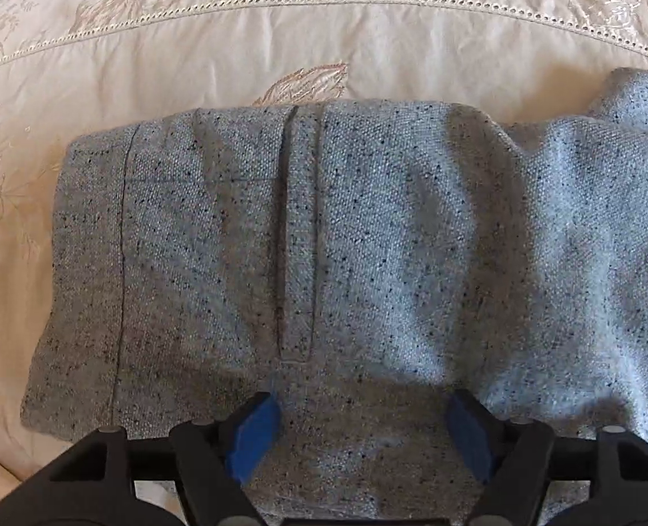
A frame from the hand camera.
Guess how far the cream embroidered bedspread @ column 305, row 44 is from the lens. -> 18.7 centimeters
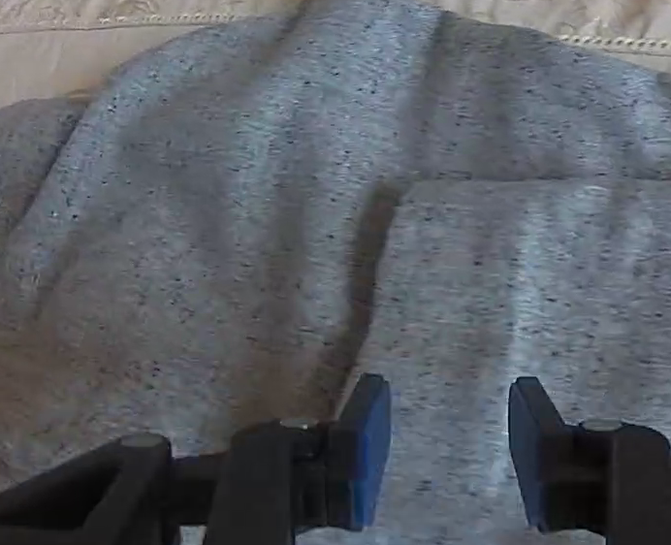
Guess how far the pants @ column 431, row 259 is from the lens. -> 23.7 centimeters
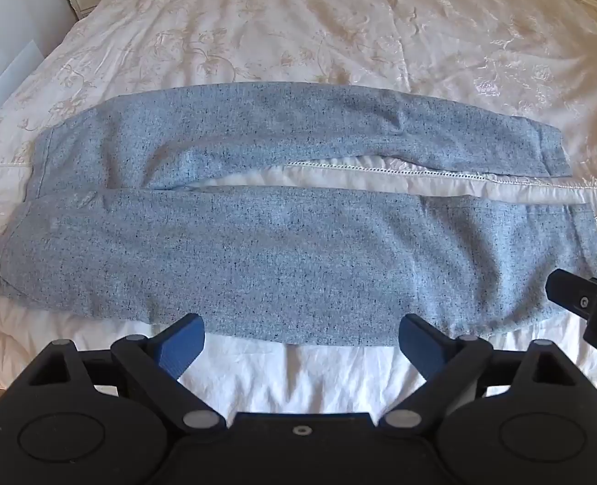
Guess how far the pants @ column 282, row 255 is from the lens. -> 36.3 centimeters
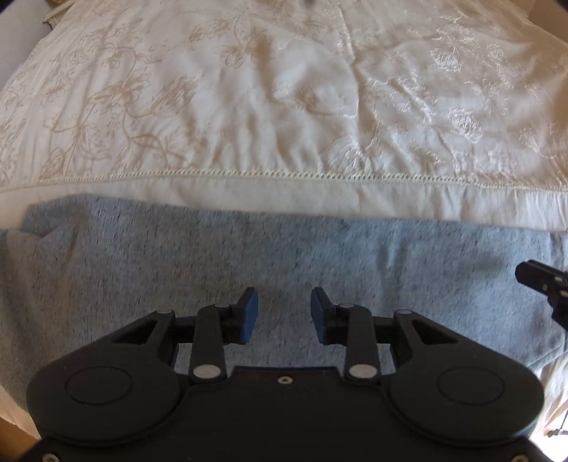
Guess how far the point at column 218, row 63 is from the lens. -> 23.8 centimeters
